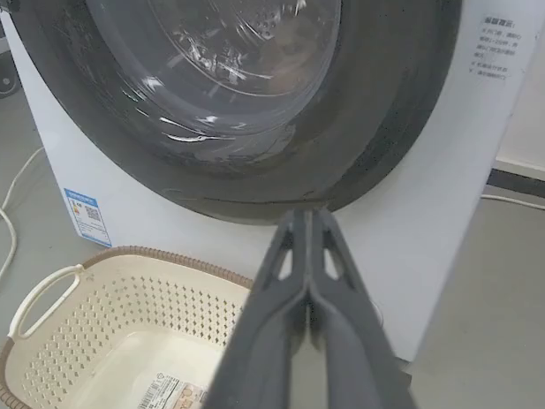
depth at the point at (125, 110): 0.520 m.
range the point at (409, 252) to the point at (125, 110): 0.370 m.
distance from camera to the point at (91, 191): 0.696 m.
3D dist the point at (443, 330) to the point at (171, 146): 0.507 m.
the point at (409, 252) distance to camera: 0.486 m.
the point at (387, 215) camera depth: 0.469 m.
